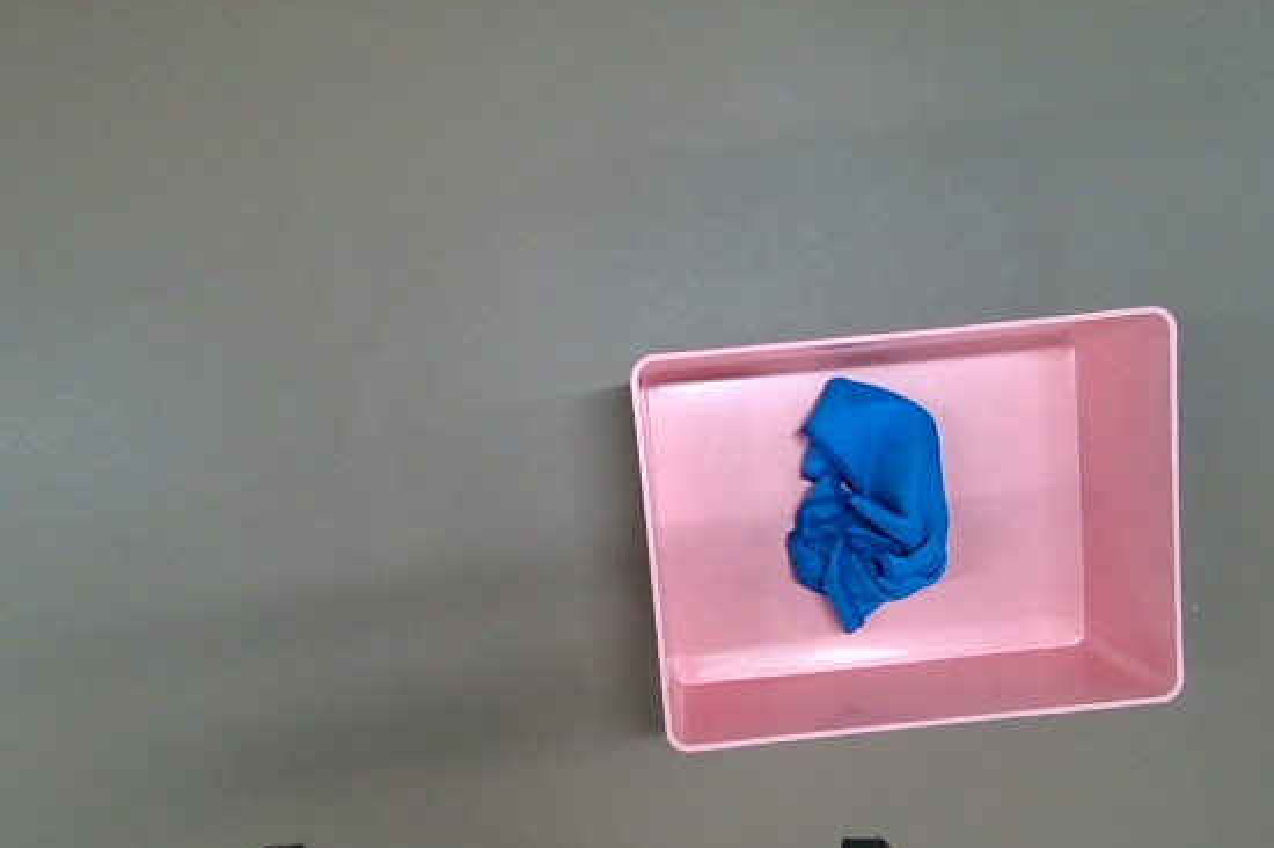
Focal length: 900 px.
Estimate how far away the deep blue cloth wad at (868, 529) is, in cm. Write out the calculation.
Actual size ~ 16.1 cm
Edge pixels: (863, 623), (877, 387)
Size in pixels = sqrt((877 - 863)**2 + (623 - 387)**2) = 236 px
Depth = focal length * actual size / size in pixels = 900 * 16.1 / 236 = 61.4 cm
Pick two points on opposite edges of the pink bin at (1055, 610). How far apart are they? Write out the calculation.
Actual size ~ 33.3 cm
Edge pixels: (650, 555), (1178, 504)
Size in pixels = sqrt((1178 - 650)**2 + (555 - 504)**2) = 530 px
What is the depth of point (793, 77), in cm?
59.1
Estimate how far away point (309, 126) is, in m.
0.59
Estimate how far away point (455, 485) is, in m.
0.63
